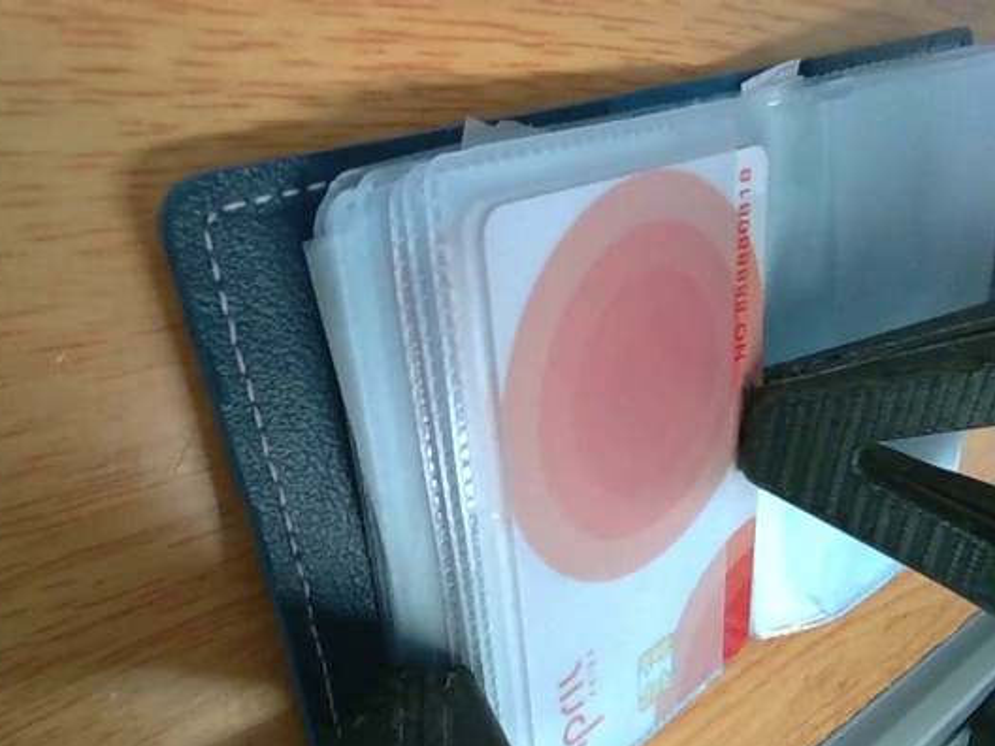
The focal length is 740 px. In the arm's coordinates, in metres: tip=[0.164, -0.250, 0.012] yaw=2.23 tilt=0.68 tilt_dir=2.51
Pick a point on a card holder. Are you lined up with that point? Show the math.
Card holder: at (238, 225)
Where the gripper would land, going straight down: (395, 685)
Offset right in the picture ~ -0.020 m
Offset up in the picture ~ 0.060 m
Picture right, in the arm's axes = (cos(yaw), sin(yaw)) = (cos(2.23), sin(2.23)) = (-0.612, 0.790)
Picture up, in the arm's axes = (-sin(yaw), cos(yaw)) = (-0.790, -0.612)
Move = offset right * picture right + offset up * picture up = -0.020 * (-0.612, 0.790) + 0.060 * (-0.790, -0.612) = (-0.035, -0.053) m
Goal = tip + move = (0.164, -0.250) + (-0.035, -0.053) = (0.129, -0.303) m
Distance to move = sqrt((-0.035)**2 + (-0.053)**2) = 0.064 m
Lined up (within 0.02 m)? 0.064 >= 0.02, so no
